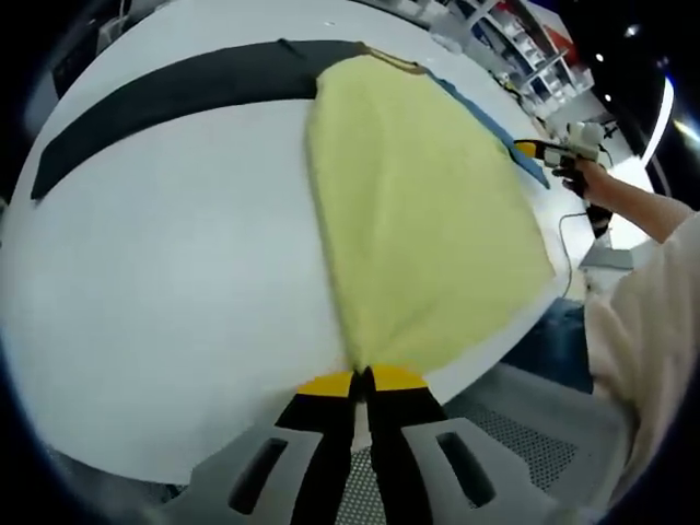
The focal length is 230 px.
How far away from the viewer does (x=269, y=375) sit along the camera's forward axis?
106mm

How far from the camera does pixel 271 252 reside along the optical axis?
0.12 meters

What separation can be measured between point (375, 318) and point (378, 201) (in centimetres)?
8.3

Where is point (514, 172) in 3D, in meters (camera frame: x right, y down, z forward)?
(0.282, -0.160, 0.317)

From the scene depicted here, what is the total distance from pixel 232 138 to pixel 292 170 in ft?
0.18

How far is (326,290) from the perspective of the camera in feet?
0.43

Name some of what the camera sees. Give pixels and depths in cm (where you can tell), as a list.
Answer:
- blue sleeve (481, 115): 34.7 cm
- white table (163, 284): 9.4 cm
- black sleeve (163, 92)

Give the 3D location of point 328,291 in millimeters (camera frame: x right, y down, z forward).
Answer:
(-15, 16, 132)

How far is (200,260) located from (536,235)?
1.361 ft

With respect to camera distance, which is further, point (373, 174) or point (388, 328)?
point (373, 174)

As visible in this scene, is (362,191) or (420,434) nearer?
(420,434)

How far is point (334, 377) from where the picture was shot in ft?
0.32

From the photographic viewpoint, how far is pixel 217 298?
106 mm

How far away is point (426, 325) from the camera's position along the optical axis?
0.15 metres

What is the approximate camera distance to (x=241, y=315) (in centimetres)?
10.9

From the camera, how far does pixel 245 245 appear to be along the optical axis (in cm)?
12.0

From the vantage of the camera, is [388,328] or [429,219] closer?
[388,328]

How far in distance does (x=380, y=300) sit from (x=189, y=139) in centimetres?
17.7
